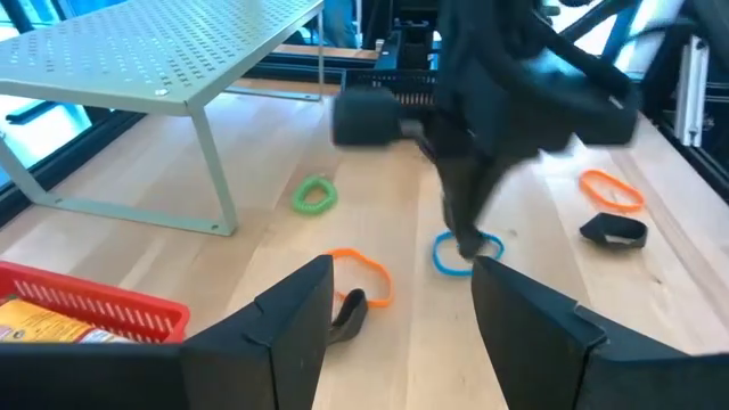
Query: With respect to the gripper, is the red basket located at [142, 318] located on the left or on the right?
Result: Left
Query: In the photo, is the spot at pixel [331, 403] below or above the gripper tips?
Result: Below
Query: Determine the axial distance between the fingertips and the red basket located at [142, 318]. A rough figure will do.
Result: 9 centimeters
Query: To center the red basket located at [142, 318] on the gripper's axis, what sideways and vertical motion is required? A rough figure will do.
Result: Left 15 centimeters, down 8 centimeters
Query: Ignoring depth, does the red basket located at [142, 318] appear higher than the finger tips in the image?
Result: No
